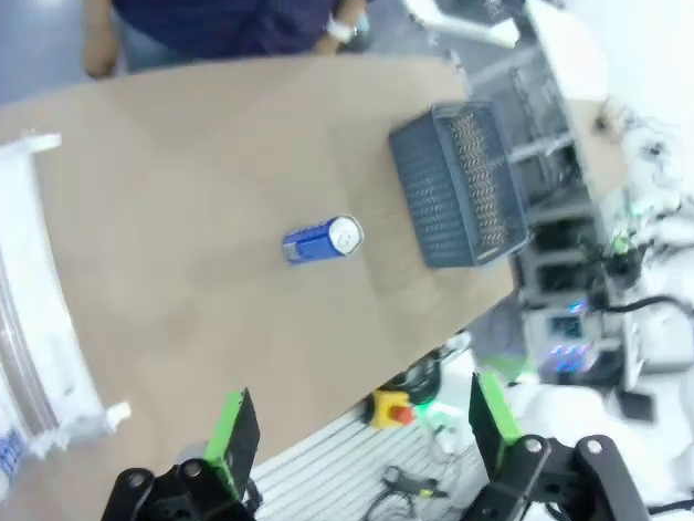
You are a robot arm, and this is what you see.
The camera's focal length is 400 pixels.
1. What's the distance from my viewpoint to the spot at pixel (336, 319)? (in cm) A rough figure will do.
Approx. 64 centimeters.
2. Give me the range from the camera to the spot at pixel (64, 11). (in cm) A rough figure will do.
Approx. 95 centimeters.
3. What's the camera depth reading for the spot at pixel (577, 270)? (in cm) A rough figure will do.
Approx. 249 centimeters.
4. Measure the spot at pixel (567, 164) to the spot at pixel (369, 93), straight line. (in cm) A rough figure will do.
Approx. 308 centimeters.
5. How far do you reckon the spot at pixel (336, 319) is from the spot at pixel (72, 450)? (in cm) A rough figure will do.
Approx. 45 centimeters.
6. Report the point-to-point distance between the spot at pixel (577, 270) and the spot at pixel (638, 331). (in cm) A rough figure will do.
Approx. 62 centimeters.
